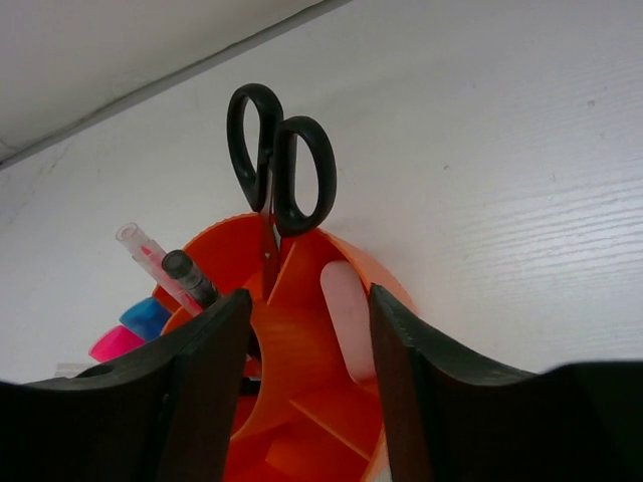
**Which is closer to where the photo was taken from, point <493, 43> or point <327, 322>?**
point <327, 322>

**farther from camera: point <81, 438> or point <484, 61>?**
point <484, 61>

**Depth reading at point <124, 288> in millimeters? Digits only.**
376

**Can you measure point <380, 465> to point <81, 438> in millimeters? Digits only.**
130

